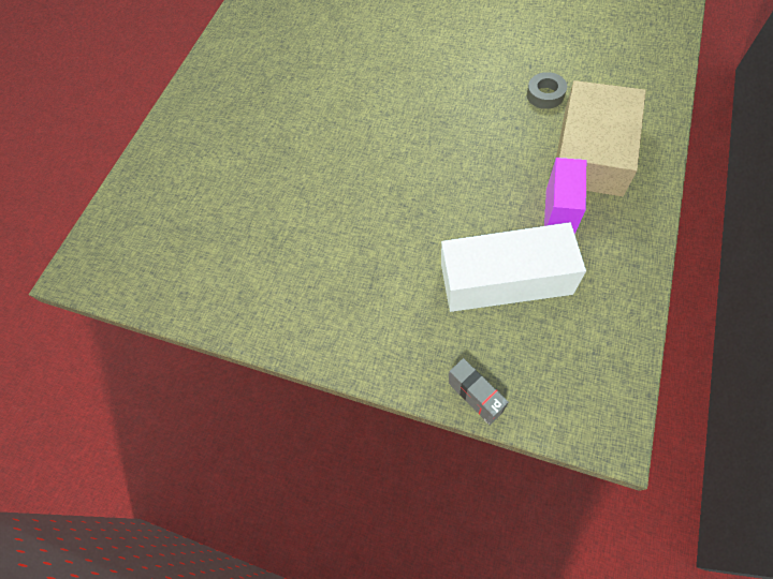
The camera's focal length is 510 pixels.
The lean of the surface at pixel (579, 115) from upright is 90°.
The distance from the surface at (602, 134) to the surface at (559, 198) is 5.3in.
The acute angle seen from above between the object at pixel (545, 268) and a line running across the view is 6°.
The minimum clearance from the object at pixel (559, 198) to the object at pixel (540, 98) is 6.1in.
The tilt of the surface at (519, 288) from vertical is 0°.
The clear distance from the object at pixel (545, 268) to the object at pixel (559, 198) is 0.7in.
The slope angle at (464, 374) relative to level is 1°.
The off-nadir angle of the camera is 26°.
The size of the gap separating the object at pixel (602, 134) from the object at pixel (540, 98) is 0.5in.
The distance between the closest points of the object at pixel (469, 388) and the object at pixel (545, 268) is 3.2in.
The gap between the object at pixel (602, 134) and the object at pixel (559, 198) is 0.2in.
